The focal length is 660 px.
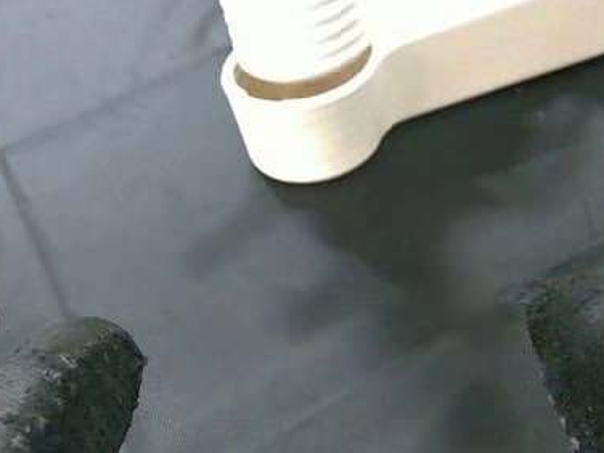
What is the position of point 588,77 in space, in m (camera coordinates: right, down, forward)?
(0.115, -0.059, 0.265)

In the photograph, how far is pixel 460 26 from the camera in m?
0.260

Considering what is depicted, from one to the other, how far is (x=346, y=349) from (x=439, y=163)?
88 mm

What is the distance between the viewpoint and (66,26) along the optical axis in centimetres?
38.7

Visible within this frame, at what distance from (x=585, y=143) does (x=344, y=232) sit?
0.095m

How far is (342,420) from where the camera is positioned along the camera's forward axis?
0.180 m

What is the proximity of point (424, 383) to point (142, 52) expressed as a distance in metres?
0.243

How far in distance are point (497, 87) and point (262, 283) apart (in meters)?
0.127

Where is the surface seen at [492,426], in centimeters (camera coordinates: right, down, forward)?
(5.2, 5.4, 17.3)

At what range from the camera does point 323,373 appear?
0.629 ft

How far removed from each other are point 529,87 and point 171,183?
5.91 inches

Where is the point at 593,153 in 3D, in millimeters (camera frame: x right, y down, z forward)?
(105, -26, 237)

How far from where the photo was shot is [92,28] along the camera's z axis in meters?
0.379

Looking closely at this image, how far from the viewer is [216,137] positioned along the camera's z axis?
0.931ft

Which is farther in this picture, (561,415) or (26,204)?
(26,204)

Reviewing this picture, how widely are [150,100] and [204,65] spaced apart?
0.034 m

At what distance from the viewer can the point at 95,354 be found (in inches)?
3.31

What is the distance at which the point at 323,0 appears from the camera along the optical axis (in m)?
0.219

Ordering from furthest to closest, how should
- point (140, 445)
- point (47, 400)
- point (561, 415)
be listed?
point (140, 445) > point (561, 415) > point (47, 400)

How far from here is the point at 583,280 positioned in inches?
3.57

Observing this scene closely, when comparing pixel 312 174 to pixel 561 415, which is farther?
pixel 312 174

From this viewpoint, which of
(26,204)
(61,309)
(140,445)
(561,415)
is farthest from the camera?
(26,204)
